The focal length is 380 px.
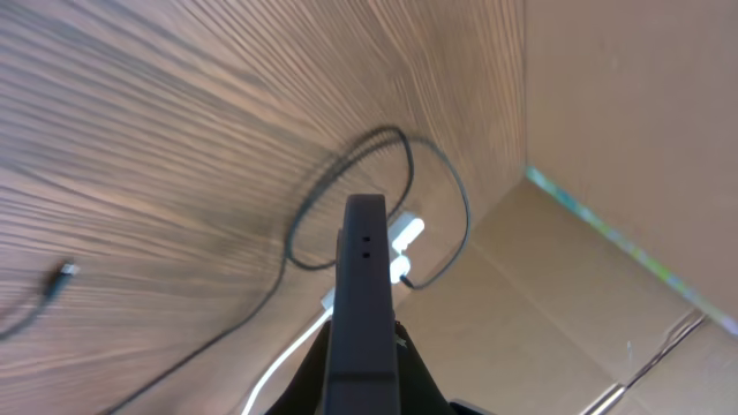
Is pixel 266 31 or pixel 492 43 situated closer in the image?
pixel 266 31

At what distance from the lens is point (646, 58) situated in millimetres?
354

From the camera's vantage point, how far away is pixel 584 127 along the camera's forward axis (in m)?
0.54

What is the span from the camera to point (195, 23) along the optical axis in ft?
0.68

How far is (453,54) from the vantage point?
387 millimetres

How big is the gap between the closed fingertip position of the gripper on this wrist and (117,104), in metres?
0.20

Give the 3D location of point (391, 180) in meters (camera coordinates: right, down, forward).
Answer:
(0.027, -0.036, 0.483)

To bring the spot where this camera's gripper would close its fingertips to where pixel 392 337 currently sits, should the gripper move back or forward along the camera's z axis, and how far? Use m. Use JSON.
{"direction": "back", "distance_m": 0.022}

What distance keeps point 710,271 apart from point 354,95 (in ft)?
2.11

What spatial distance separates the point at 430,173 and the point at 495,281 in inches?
17.46

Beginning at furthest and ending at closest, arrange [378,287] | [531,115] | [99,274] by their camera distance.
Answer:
[531,115]
[99,274]
[378,287]

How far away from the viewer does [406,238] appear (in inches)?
22.63

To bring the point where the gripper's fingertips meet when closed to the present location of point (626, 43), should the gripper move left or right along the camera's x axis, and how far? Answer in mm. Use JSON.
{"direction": "right", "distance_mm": 247}

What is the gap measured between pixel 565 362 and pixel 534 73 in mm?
604

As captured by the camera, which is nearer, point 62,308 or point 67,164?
point 67,164

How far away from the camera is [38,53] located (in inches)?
6.76

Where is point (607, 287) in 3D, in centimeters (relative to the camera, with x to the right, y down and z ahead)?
(50.2, 16.9, 78.7)

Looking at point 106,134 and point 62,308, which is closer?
point 106,134

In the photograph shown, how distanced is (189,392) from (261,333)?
0.12 meters

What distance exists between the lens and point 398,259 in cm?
56.3

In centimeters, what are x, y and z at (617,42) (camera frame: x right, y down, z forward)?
(24.3, -16.3, 36.4)

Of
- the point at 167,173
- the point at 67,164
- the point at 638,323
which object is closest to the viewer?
the point at 67,164

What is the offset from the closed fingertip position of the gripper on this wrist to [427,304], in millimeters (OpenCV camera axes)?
(141, 204, 824)

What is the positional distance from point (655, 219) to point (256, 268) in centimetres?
61.1

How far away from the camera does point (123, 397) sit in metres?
0.41

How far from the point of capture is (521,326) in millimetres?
829

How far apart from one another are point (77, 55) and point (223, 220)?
6.68 inches
